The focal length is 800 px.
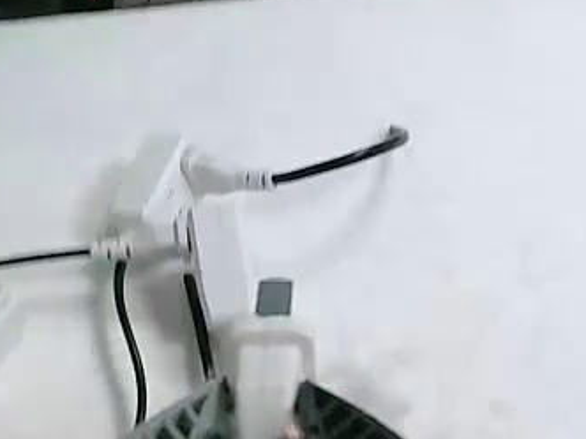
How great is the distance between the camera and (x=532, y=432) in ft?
0.98

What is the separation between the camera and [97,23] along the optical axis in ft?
1.44

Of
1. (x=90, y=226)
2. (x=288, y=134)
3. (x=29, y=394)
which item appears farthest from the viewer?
(x=288, y=134)

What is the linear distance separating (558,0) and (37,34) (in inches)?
12.20

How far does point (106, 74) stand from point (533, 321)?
0.24m

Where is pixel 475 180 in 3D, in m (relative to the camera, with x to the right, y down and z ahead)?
(0.088, -0.019, 0.385)

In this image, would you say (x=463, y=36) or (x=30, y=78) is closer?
(x=30, y=78)

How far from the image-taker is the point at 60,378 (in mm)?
295

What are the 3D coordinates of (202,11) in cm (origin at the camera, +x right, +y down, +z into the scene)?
(-5.1, -11.8, 45.4)

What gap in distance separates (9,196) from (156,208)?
2.90 inches

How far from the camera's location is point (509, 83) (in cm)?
43.8

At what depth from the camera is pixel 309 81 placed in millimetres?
423

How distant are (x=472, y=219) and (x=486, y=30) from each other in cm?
15.2

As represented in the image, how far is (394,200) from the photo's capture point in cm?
37.2

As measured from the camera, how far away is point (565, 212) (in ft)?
1.23

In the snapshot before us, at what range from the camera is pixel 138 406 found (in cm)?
28.5

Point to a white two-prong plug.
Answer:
(260, 337)

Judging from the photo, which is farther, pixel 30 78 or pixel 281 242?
pixel 30 78
